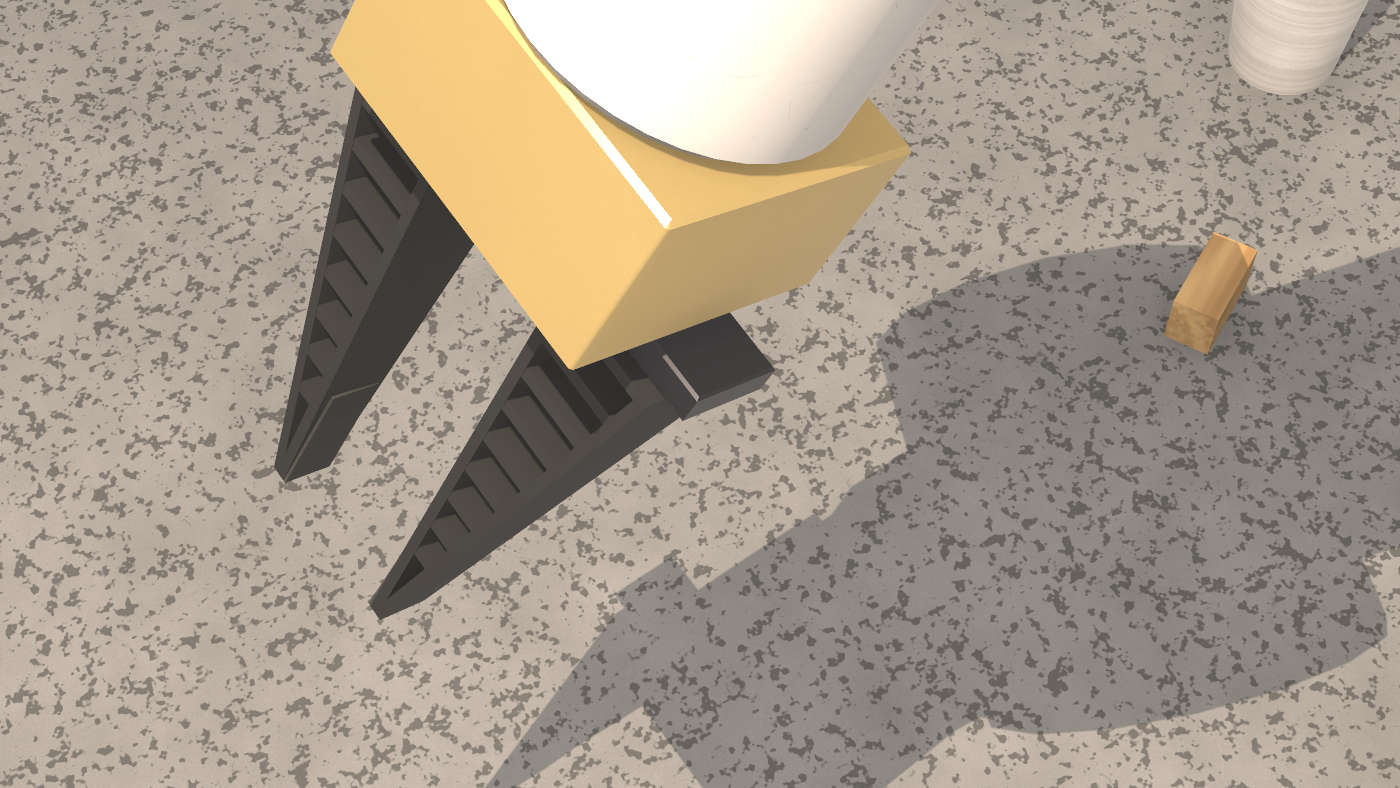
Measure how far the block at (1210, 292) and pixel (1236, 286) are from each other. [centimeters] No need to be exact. Approx. 1cm
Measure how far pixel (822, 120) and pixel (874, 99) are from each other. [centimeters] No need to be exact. Approx. 64cm
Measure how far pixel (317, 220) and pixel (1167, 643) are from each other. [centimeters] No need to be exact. Approx. 39cm
